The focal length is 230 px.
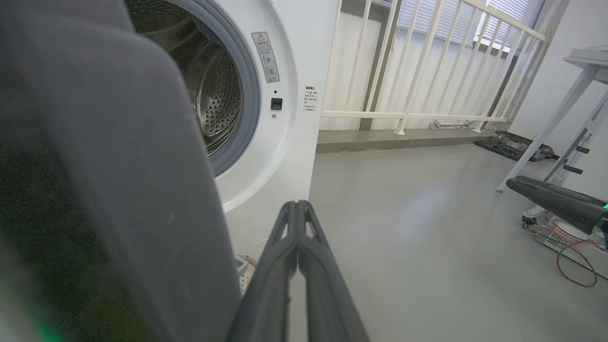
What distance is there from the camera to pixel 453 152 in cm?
163.6

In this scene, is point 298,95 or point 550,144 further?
point 550,144

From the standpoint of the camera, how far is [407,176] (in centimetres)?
123.3

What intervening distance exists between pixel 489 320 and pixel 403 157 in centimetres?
99.4

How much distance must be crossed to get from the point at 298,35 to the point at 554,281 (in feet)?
3.436

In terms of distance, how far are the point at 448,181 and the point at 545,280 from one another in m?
0.594

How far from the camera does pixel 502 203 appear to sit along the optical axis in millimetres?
1096

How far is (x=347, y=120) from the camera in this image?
60.59 inches

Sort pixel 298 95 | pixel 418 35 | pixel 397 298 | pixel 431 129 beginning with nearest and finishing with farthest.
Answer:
pixel 298 95
pixel 397 298
pixel 418 35
pixel 431 129

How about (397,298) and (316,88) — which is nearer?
(316,88)

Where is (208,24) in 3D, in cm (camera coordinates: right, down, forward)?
(-13.4, -20.3, 33.3)

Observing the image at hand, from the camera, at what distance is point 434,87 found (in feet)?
4.879

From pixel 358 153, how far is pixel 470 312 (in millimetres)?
964

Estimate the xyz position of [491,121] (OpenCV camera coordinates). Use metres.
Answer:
(1.511, -0.359, 1.845)

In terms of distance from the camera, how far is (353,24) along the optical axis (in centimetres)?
120.1

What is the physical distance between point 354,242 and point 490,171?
121.6 centimetres

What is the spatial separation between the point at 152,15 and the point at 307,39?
1.124ft

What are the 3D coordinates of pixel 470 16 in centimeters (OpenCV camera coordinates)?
(95.6, -85.6, 129.4)

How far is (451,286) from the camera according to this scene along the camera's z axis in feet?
2.126

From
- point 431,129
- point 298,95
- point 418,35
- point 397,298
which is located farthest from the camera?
point 431,129

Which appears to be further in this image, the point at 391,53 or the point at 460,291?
the point at 391,53

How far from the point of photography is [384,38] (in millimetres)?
1239

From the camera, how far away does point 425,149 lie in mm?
1628
